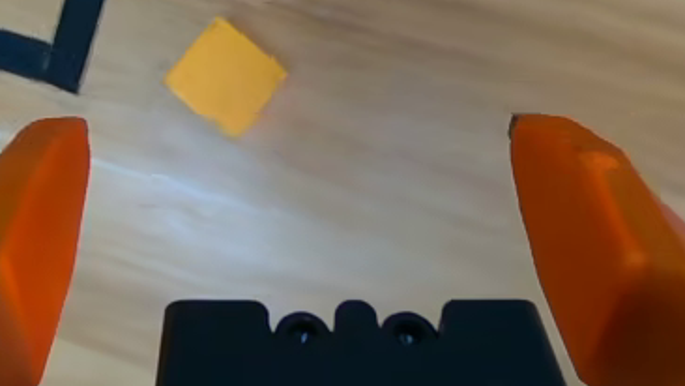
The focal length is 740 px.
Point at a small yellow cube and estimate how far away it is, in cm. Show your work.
Location: (227, 79)
Opposite edges: (189, 49), (262, 108)
Size in pixels = √((262 − 189)² + (108 − 49)²) = 94 px
Physical size ≈ 4.2 cm
Depth = focal length × physical size / size in pixels = 740 × 4.2 / 94 = 33.1 cm
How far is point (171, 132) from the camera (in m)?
0.356
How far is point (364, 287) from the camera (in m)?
0.356
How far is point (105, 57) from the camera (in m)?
0.355
